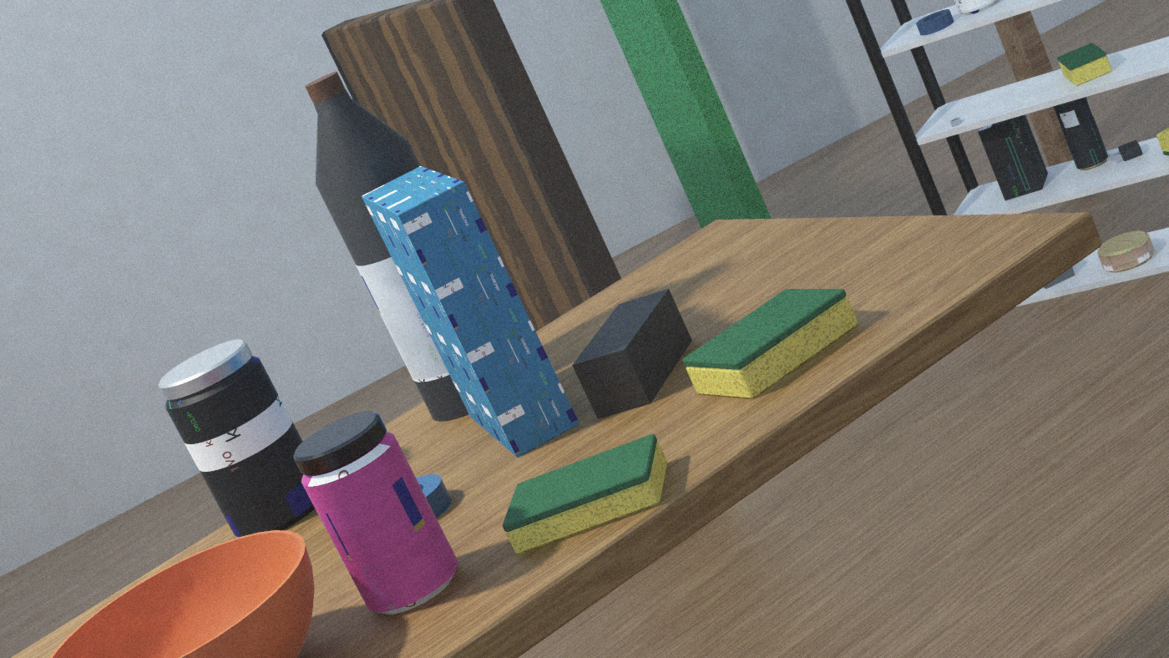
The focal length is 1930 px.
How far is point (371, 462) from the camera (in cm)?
128.6
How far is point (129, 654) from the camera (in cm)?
135.2
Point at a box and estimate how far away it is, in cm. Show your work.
Pixel: (471, 308)
Endpoints: (405, 174), (539, 445)
Size in the image = sqrt((539 - 405)^2 + (445 - 174)^2) = 302 px
Physical size ≈ 25.2 cm
Distance from the camera = focal length * physical size / size in the image = 1930 * 25.2 / 302 = 161.0 cm
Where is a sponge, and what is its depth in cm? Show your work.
Pixel: (770, 342)
Endpoints: (697, 392), (845, 292)
Size in the image = sqrt((845 - 697)^2 + (392 - 292)^2) = 179 px
Physical size ≈ 13.4 cm
Distance from the camera = focal length * physical size / size in the image = 1930 * 13.4 / 179 = 144.5 cm
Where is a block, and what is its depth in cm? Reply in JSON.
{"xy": [632, 354], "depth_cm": 148.9}
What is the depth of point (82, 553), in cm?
422.4
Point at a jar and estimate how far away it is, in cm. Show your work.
Pixel: (239, 437)
Endpoints: (196, 465), (288, 416)
Size in the image = sqrt((288 - 196)^2 + (465 - 416)^2) = 104 px
Physical size ≈ 8.5 cm
Distance from the camera = focal length * physical size / size in the image = 1930 * 8.5 / 104 = 157.7 cm
